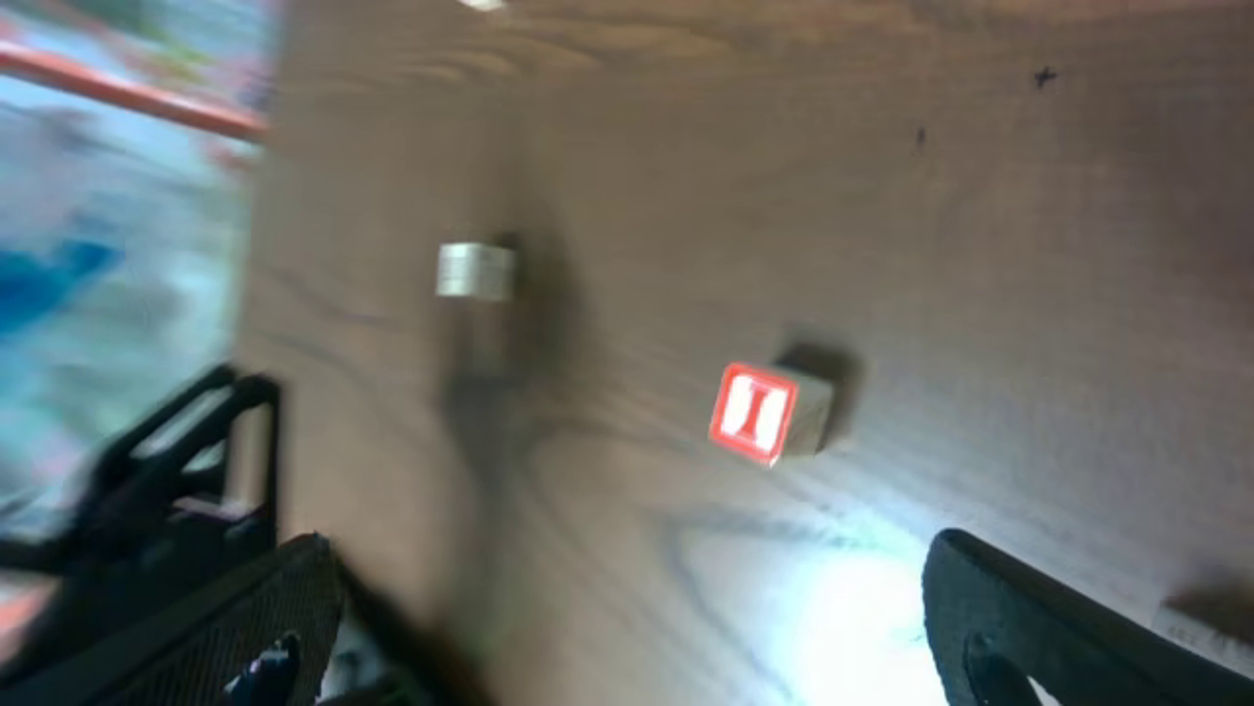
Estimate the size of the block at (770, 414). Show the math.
Real span ~ 4.3 cm
Opposite edges: (718, 400), (824, 429)
Apparent span = sqrt((824 - 718)**2 + (429 - 400)**2) = 110 px
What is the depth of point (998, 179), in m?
0.204
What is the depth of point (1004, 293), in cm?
20.1
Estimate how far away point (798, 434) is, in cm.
23.6
